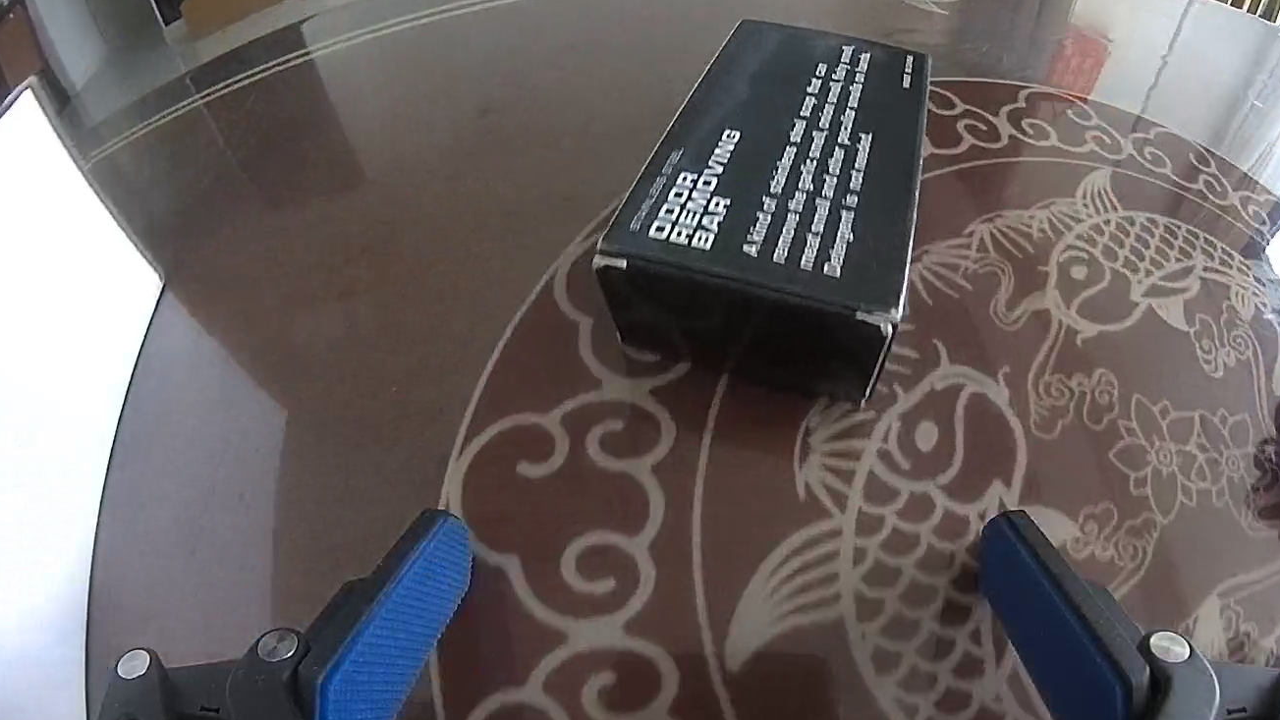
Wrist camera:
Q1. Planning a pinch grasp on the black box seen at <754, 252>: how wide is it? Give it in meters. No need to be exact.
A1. Roughly 0.06 m.

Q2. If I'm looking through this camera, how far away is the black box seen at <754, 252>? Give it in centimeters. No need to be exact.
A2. Roughly 11 cm.

